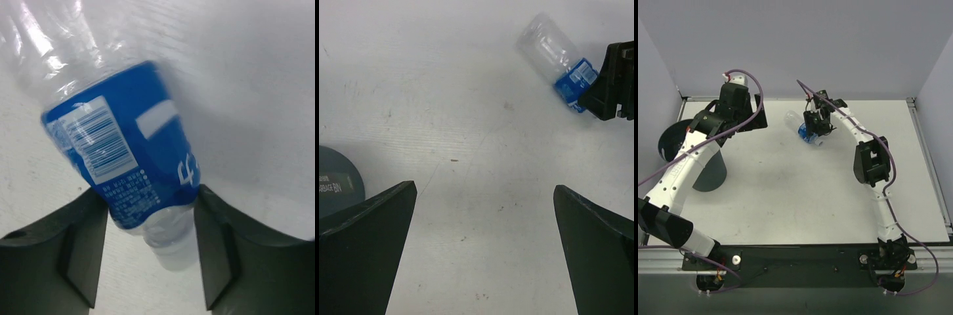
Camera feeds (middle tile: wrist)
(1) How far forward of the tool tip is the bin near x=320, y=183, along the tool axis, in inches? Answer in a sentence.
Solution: The axial distance from the jaws to the bin near x=320, y=183 is 2.2 inches.
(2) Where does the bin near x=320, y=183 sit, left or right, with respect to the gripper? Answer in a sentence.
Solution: The bin near x=320, y=183 is positioned to the gripper's left.
